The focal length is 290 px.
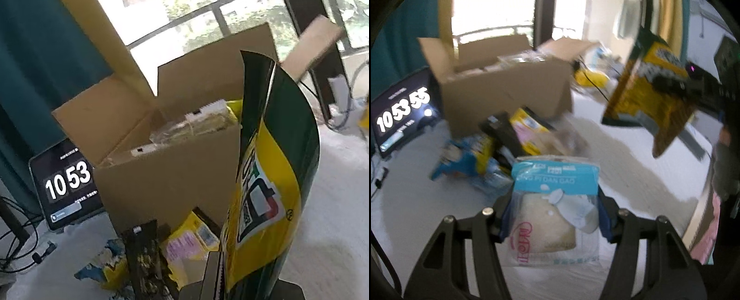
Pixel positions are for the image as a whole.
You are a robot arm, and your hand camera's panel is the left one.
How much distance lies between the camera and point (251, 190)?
0.226 feet

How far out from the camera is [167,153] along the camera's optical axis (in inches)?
13.72

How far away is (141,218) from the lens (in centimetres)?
39.2

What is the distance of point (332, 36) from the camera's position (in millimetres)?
265

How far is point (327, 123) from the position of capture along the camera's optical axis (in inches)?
19.28

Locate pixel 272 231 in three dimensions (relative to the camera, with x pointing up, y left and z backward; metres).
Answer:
(-0.019, -0.020, -0.065)

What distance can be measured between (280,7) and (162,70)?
1483 mm

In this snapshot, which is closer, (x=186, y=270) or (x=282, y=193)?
(x=282, y=193)

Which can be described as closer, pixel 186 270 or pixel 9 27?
pixel 186 270

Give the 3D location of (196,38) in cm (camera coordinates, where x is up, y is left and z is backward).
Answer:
(79.2, -5.8, -197.8)

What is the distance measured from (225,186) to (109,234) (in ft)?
0.921

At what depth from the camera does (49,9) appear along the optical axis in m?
0.481

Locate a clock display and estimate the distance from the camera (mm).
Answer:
(67,180), 615 mm

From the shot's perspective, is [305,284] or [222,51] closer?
[305,284]

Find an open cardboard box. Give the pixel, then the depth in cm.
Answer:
(171, 155), 34.7 cm

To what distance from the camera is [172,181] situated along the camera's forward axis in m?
0.355

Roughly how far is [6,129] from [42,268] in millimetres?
385

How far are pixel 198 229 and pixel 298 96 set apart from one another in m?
0.288

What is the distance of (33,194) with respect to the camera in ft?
2.435
